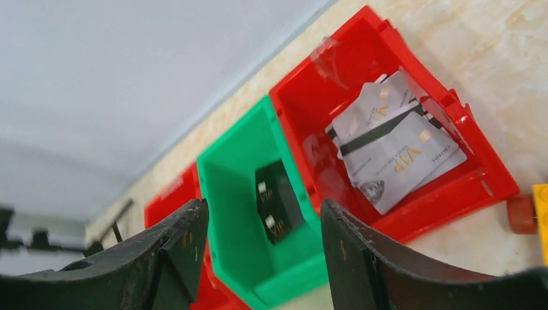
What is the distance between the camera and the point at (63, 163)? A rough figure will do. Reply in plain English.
As far as I can tell, the point at (63, 163) is 582 mm from the camera.
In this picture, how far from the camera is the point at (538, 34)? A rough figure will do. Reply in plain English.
In this image, the depth of the point at (538, 34) is roughly 246 mm.
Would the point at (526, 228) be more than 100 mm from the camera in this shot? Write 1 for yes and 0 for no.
1
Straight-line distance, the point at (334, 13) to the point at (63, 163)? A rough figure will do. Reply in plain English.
Measured point to point, the point at (334, 13) and the point at (63, 163) are 552 mm apart.
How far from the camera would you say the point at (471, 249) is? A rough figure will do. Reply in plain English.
The point at (471, 249) appears at a camera distance of 230 mm.
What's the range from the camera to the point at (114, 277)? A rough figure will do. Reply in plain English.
The point at (114, 277) has a depth from the camera of 61 mm.
